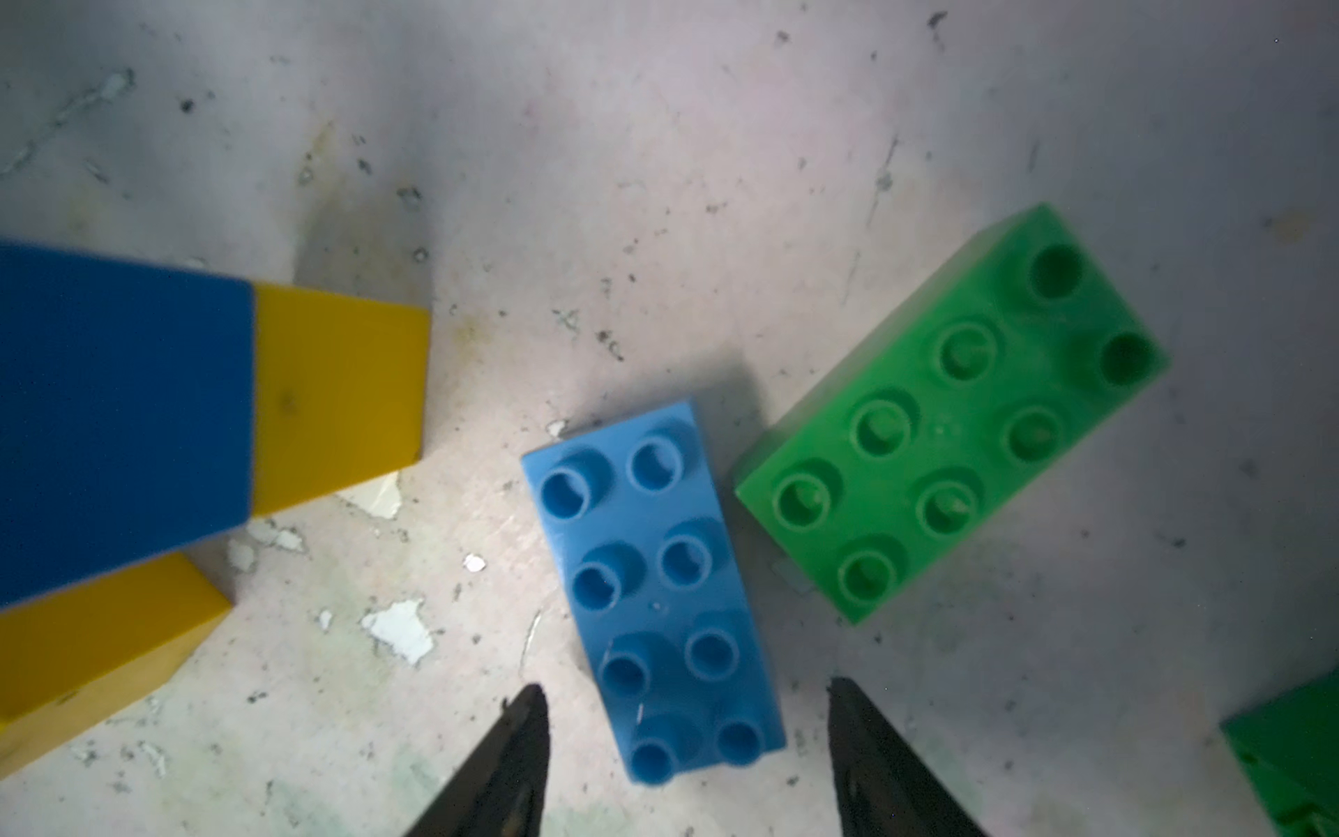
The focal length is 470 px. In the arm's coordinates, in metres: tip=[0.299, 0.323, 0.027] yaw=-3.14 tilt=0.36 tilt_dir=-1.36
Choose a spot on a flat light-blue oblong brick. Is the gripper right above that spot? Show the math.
Flat light-blue oblong brick: at (656, 590)
Going straight down, the gripper lands at: (679, 702)
Offset right in the image ≈ -0.004 m
Offset up in the image ≈ 0.025 m
Image right, in the arm's axes = (cos(yaw), sin(yaw)) = (cos(-3.14), sin(-3.14)) = (-1.000, -0.002)
Image up, in the arm's axes = (-sin(yaw), cos(yaw)) = (0.002, -1.000)
Move = offset right × image right + offset up × image up = -0.004 × (-1.000, -0.002) + 0.025 × (0.002, -1.000) = (0.004, -0.025) m
New position = tip + move = (0.299, 0.323) + (0.004, -0.025) = (0.303, 0.298) m
Distance to move = √(0.004² + (-0.025)²) = 0.025 m
Lined up (within 0.02 m)? 0.025 ≥ 0.02, so no
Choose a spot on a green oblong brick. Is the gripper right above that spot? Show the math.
Green oblong brick: at (949, 429)
Going straight down, the gripper lands at: (679, 702)
Offset right in the image ≈ 0.044 m
Offset up in the image ≈ 0.054 m
Image right, in the arm's axes = (cos(yaw), sin(yaw)) = (cos(-3.14), sin(-3.14)) = (-1.000, -0.002)
Image up, in the arm's axes = (-sin(yaw), cos(yaw)) = (0.002, -1.000)
Move = offset right × image right + offset up × image up = 0.044 × (-1.000, -0.002) + 0.054 × (0.002, -1.000) = (-0.044, -0.054) m
New position = tip + move = (0.299, 0.323) + (-0.044, -0.054) = (0.255, 0.269) m
Distance to move = √((-0.044)² + (-0.054)²) = 0.070 m
Lined up (within 0.02 m)? 0.070 ≥ 0.02, so no
